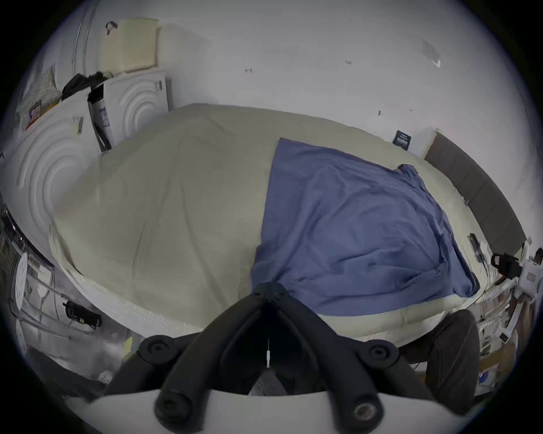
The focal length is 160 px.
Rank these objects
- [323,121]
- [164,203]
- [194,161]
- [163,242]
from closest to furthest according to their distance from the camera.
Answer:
[163,242]
[164,203]
[194,161]
[323,121]

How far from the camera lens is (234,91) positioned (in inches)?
34.76

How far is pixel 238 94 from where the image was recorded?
894 millimetres

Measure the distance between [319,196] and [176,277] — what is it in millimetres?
287

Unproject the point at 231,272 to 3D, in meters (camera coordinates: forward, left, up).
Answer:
(0.201, 0.054, -0.073)

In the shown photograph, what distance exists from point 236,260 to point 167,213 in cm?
15.6

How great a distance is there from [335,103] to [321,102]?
100 mm

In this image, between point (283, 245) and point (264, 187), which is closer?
point (283, 245)

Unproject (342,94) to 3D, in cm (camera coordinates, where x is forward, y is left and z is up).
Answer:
(81.6, -48.3, 84.8)

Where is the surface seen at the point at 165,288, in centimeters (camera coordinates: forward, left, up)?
(17.0, 14.1, -9.5)

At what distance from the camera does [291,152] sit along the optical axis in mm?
426

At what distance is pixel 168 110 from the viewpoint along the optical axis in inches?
33.84

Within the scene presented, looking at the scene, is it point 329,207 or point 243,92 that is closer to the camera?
point 329,207

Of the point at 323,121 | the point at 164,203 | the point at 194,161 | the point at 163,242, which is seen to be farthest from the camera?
the point at 323,121

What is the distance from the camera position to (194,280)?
0.609 ft

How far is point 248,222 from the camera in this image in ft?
0.839

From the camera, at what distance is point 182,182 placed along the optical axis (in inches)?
11.82

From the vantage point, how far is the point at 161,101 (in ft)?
2.424

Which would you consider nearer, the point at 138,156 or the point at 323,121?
the point at 138,156

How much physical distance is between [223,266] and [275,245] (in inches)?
3.21

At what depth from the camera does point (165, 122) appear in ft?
1.945

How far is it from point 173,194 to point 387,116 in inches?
55.91

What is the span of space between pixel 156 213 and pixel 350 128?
112.1 centimetres
